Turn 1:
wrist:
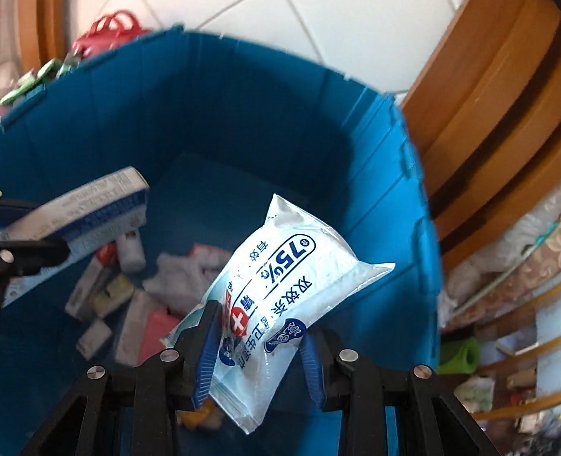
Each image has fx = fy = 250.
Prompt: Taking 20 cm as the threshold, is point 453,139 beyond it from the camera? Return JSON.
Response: {"value": true}

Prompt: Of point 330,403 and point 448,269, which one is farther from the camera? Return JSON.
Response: {"value": "point 448,269"}

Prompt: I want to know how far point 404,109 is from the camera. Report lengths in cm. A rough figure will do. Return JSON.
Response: {"value_cm": 49}

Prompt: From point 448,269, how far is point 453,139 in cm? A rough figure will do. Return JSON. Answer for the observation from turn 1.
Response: {"value_cm": 48}

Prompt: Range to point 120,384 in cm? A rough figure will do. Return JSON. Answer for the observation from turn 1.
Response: {"value_cm": 5}

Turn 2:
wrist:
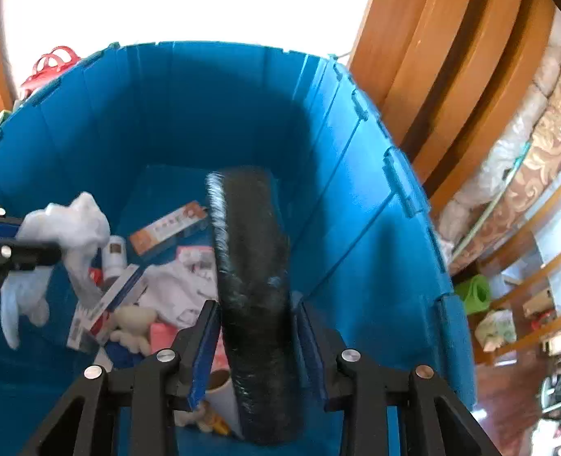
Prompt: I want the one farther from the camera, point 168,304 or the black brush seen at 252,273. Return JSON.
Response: {"value": "point 168,304"}

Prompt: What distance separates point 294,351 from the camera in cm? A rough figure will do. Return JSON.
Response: {"value_cm": 11}

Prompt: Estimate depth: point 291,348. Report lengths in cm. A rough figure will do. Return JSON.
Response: {"value_cm": 11}

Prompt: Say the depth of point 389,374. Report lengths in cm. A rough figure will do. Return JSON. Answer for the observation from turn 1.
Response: {"value_cm": 7}

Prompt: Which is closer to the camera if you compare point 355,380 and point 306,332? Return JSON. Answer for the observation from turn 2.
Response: {"value": "point 355,380"}

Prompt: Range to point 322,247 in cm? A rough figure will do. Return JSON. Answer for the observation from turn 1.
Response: {"value_cm": 9}

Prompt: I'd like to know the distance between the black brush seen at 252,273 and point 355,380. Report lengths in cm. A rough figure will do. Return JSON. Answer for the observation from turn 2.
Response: {"value_cm": 6}

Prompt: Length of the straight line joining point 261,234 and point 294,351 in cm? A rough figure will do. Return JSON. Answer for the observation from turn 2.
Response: {"value_cm": 6}

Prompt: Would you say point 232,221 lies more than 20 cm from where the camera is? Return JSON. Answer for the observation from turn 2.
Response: {"value": false}

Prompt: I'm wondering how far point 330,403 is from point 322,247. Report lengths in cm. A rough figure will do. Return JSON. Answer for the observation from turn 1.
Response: {"value_cm": 6}

